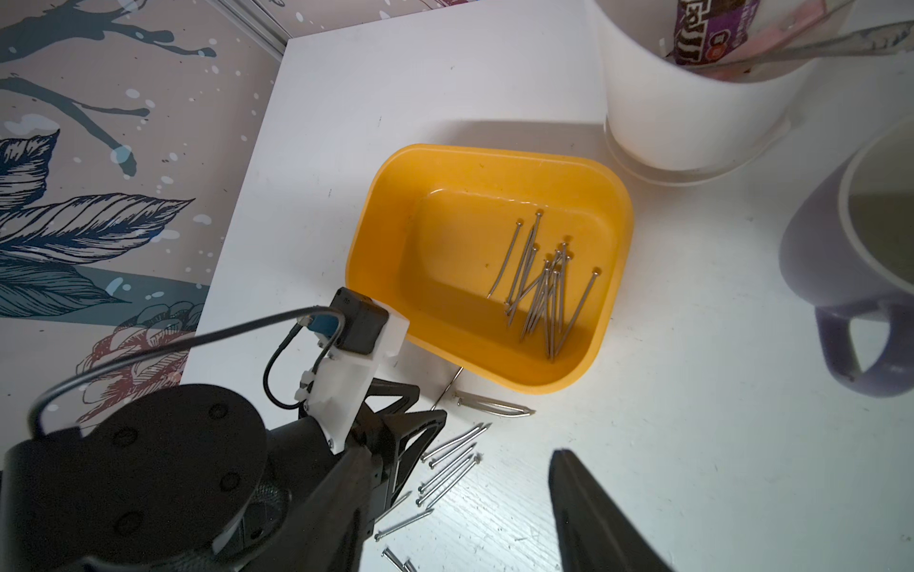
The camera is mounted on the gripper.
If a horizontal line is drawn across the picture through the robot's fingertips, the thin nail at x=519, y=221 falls above it.
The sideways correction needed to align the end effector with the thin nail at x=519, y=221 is 5.7 cm to the right.
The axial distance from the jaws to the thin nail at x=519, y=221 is 24.0 cm.
